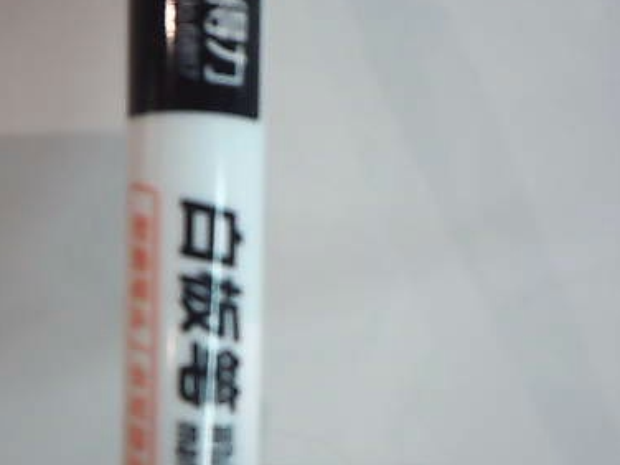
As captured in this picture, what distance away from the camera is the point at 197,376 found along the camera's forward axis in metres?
0.079

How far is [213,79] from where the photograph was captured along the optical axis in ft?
0.274

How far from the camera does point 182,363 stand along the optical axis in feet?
0.260

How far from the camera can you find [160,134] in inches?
3.25

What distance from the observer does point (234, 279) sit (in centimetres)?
8.2

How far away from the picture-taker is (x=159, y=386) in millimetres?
79

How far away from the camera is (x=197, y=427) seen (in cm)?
7.9

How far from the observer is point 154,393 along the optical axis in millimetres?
79

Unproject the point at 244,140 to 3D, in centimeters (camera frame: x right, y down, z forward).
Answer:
(-0.7, -1.0, 8.6)

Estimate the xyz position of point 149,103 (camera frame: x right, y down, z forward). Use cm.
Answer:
(-1.8, -1.4, 8.3)

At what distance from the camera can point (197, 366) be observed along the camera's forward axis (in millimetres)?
79
